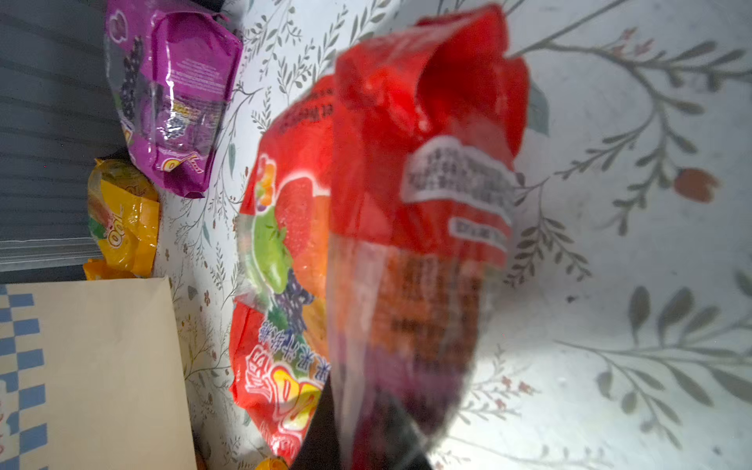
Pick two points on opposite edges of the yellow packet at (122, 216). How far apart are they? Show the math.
Actual span ≈ 16.5 cm
Opposite edges: (122, 270), (124, 160)
Apparent span = √((124 − 122)² + (270 − 160)²) = 110 px
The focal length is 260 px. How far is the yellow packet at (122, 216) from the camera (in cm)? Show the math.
Distance = focal length × actual span / apparent span = 260 × 16.5 / 110 = 39.0 cm
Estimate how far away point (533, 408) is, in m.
0.108
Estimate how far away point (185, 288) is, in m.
0.349
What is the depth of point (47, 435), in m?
0.181
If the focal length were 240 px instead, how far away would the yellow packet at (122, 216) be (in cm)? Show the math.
Distance = focal length × actual span / apparent span = 240 × 16.5 / 110 = 36.0 cm
